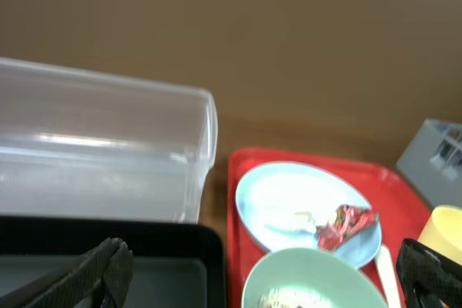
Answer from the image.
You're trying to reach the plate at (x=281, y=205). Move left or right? Should be right.
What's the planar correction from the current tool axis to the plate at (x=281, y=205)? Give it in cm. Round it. Go 2 centimetres right and 15 centimetres down.
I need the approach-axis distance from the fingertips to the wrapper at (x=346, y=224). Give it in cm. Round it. Roughly 20 centimetres.
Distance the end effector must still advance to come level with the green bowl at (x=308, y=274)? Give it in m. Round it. Around 0.12 metres forward.
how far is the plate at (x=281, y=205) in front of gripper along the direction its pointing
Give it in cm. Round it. About 23 centimetres along the axis.
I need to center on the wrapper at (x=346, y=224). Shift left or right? I'm going with right.
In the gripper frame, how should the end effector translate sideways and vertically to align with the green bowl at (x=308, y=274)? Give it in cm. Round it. Move 4 centimetres right and 16 centimetres down.
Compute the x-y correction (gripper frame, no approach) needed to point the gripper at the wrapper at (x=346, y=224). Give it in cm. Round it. Go 10 centimetres right and 15 centimetres down.
